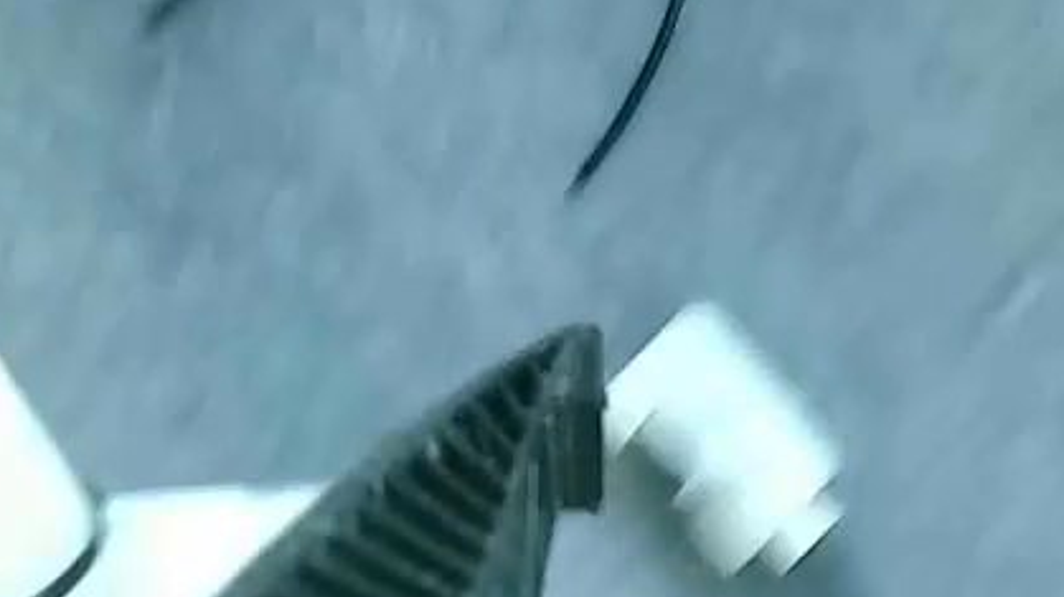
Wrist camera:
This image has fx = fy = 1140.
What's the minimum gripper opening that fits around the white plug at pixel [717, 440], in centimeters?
I'd say 3.7 centimeters.

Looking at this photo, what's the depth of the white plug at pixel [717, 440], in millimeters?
I'd say 247 millimeters.

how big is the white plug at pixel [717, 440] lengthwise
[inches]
Probably 2.2 inches.

